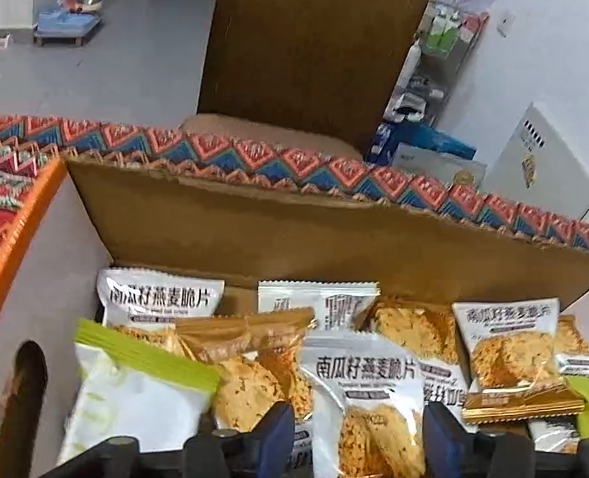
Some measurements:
- Can you tell how far the open cardboard box @ (339, 229) is from the camera? [mm] Just the number.
= 224
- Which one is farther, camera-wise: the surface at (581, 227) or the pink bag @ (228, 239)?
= no pink bag visible
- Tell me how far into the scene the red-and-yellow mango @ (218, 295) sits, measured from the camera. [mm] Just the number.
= no red-and-yellow mango in this image
- What distance separates the surface at (12, 376) from the camera? [mm] Just the number.
= 136
